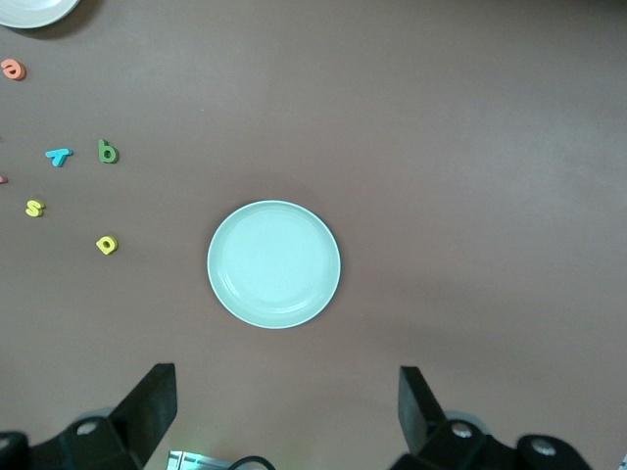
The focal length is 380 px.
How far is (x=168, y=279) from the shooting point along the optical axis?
0.598 metres

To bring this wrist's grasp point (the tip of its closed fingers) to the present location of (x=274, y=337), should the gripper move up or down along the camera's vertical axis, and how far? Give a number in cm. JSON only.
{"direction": "down", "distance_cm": 10.4}

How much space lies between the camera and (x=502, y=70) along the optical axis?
52.9cm

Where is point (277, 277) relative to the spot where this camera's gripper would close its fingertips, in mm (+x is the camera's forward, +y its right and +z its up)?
(426, -48, -4)

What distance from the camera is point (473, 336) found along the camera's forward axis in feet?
2.000

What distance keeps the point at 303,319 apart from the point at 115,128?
39.8cm

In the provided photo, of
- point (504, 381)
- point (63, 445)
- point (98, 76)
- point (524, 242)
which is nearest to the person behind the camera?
point (63, 445)

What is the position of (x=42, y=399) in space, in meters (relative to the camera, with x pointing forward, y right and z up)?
(0.642, -0.467, -0.280)

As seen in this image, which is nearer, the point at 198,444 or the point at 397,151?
the point at 397,151

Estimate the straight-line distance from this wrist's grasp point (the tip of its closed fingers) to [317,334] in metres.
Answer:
0.459

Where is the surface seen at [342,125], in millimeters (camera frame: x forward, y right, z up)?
(547, 38, 160)

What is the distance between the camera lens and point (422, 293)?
1.956 ft

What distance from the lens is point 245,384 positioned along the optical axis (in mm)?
633

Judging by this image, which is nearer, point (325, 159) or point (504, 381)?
point (325, 159)

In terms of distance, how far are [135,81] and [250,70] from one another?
165 millimetres

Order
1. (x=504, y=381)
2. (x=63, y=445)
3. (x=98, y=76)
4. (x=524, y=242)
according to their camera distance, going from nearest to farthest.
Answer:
(x=63, y=445), (x=98, y=76), (x=524, y=242), (x=504, y=381)

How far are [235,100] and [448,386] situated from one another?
563mm

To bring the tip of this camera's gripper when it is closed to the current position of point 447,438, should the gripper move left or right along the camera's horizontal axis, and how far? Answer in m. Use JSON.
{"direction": "right", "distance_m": 0.046}

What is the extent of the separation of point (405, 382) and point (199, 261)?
1.650 ft

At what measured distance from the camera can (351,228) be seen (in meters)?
0.577

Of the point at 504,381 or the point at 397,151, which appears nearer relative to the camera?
the point at 397,151

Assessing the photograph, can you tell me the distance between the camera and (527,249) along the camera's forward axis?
0.580 metres

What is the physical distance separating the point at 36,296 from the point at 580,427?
929 mm

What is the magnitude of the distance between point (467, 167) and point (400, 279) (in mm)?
195

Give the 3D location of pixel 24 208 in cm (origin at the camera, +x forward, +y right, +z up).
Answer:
(57.6, -44.8, 4.4)

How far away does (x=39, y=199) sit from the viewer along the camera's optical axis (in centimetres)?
57.3

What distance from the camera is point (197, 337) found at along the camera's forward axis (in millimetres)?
617
